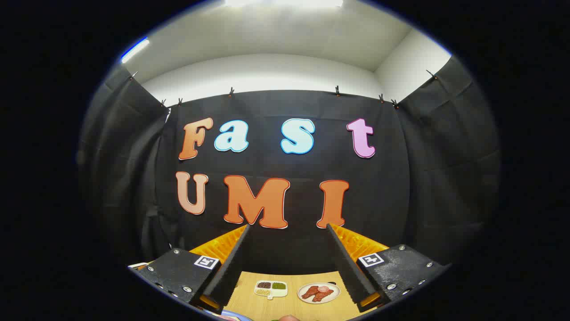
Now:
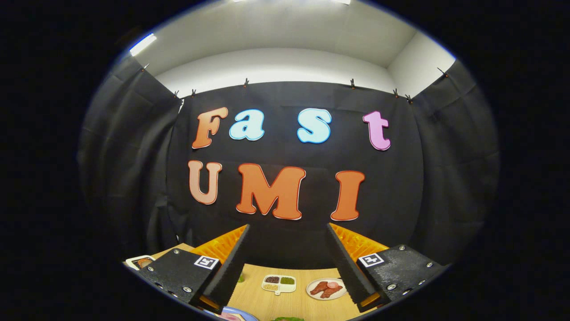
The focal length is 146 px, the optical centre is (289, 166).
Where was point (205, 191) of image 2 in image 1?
[194, 202]
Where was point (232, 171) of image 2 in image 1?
[218, 182]
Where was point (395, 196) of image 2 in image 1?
[381, 203]
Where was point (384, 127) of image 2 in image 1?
[368, 135]
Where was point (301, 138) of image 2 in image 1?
[285, 149]
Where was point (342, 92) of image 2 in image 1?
[327, 100]
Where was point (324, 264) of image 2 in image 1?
[313, 270]
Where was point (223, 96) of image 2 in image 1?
[208, 106]
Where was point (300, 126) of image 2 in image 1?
[283, 137]
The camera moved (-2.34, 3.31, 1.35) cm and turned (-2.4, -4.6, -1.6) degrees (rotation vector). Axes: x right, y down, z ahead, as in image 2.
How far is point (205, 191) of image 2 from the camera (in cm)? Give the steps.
Match in image 1: (194, 202)
Lens distortion: too large to triangulate
Estimated depth: about 82.4 cm
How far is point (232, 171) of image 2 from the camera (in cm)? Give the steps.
Match in image 1: (218, 182)
Lens distortion: too large to triangulate
Estimated depth: about 80.4 cm
